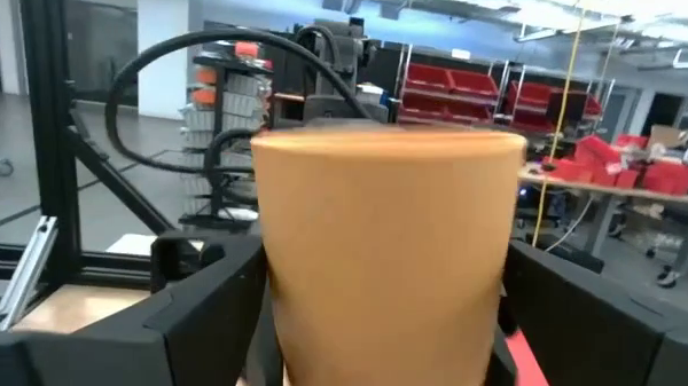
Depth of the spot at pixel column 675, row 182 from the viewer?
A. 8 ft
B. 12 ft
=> A
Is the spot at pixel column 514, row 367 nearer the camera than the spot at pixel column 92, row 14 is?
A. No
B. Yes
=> B
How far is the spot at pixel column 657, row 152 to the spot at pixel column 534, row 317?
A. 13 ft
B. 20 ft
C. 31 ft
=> A
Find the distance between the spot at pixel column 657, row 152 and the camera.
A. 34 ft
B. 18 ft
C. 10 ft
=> C
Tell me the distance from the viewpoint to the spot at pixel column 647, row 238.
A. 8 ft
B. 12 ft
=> B
